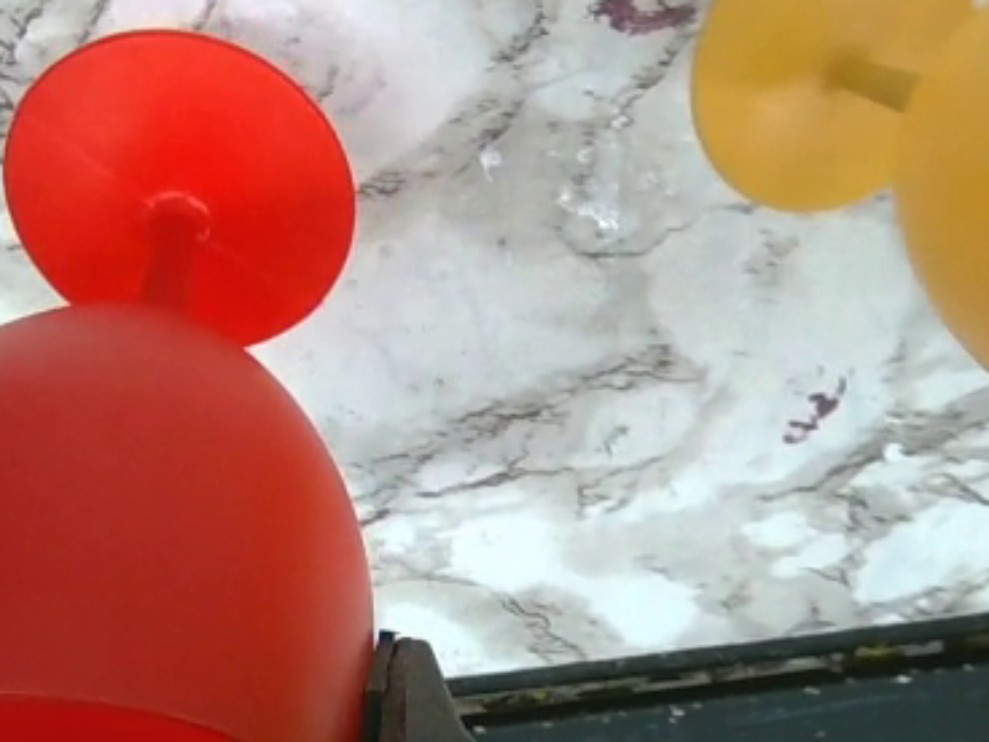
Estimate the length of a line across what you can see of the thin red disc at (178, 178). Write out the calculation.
Physical span ≈ 7.1 cm
Edges: (10, 138), (353, 220)
Span in pixels = sqrt((353 - 10)^2 + (220 - 138)^2) = 353 px
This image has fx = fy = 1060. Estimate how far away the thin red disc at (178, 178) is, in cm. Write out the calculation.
Distance from the camera = focal length * physical span / span in pixels = 1060 * 7.1 / 353 = 21.3 cm
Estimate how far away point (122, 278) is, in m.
0.230
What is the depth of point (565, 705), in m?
0.383
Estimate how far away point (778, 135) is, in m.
0.275
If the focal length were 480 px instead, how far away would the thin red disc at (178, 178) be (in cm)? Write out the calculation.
Distance from the camera = focal length * physical span / span in pixels = 480 * 7.1 / 353 = 9.7 cm
